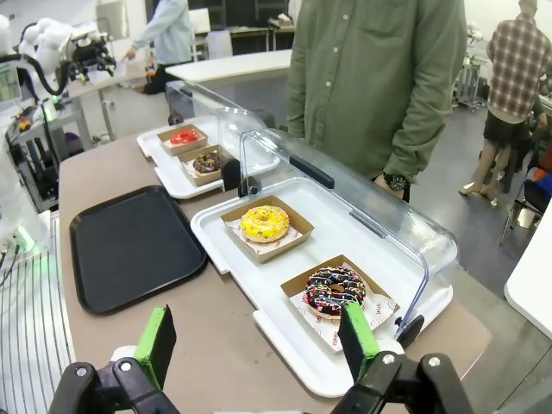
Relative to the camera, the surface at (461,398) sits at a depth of 69 mm.
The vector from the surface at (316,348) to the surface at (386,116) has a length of 486 mm.
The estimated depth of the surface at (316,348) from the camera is 408 mm.
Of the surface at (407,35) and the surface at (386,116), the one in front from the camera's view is the surface at (407,35).
